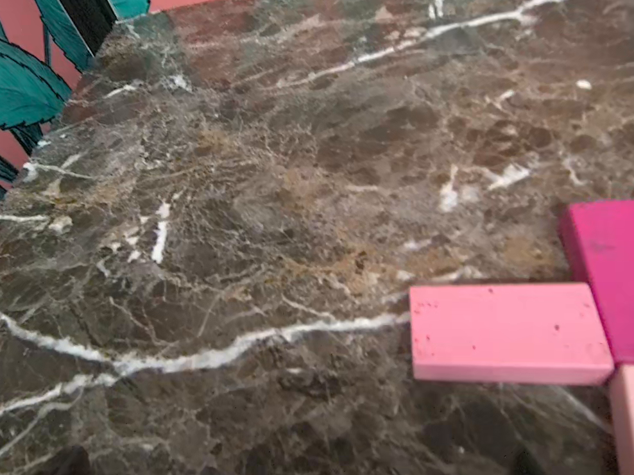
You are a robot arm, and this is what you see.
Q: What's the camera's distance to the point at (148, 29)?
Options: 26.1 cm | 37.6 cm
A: 37.6 cm
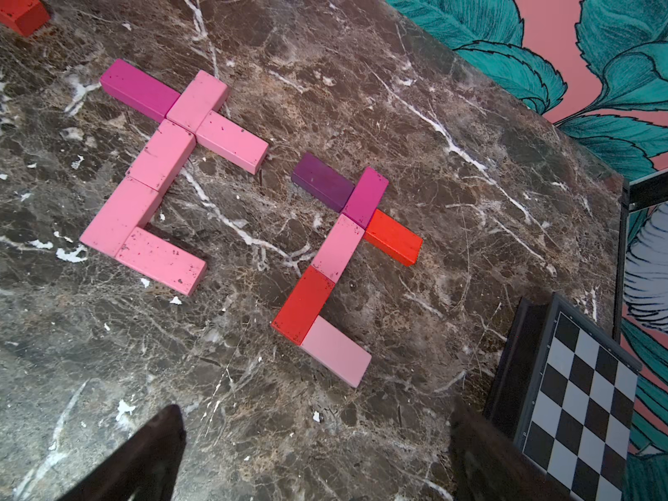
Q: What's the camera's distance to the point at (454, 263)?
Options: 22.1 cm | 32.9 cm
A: 32.9 cm
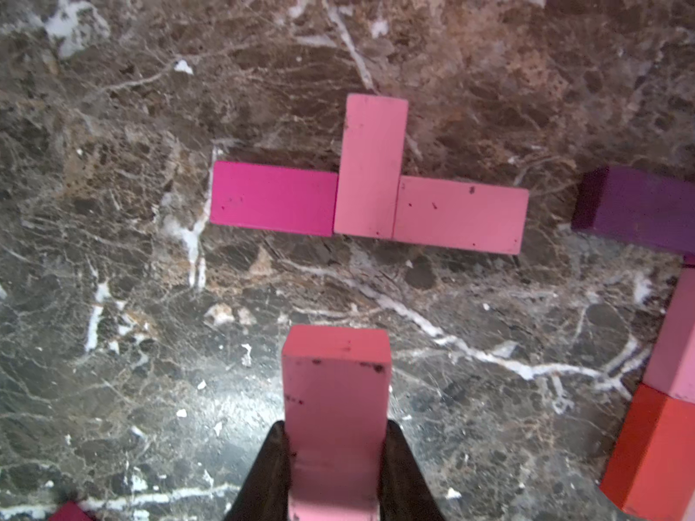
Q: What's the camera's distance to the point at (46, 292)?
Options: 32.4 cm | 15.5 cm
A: 15.5 cm
